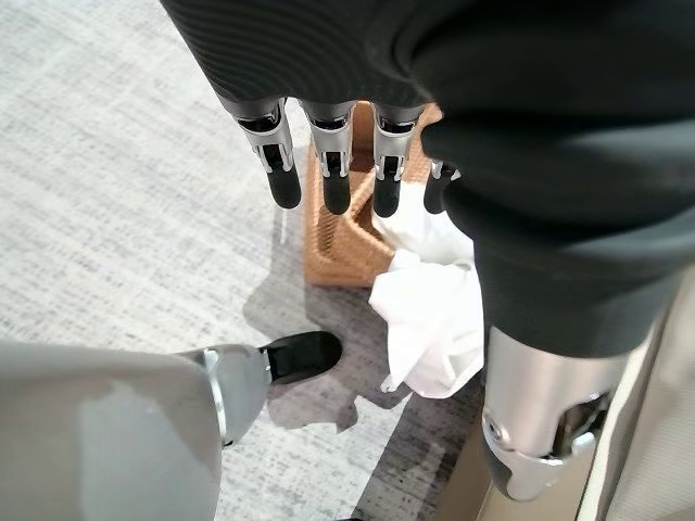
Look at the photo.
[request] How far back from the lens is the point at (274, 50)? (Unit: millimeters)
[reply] about 70mm
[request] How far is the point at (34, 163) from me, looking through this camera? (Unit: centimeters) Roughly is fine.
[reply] about 52cm
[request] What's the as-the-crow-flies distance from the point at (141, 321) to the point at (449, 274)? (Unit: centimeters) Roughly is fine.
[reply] about 45cm
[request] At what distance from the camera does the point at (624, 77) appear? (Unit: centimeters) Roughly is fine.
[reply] about 4cm
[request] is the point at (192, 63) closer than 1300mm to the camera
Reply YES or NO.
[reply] YES
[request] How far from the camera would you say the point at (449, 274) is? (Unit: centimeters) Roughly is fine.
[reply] about 31cm
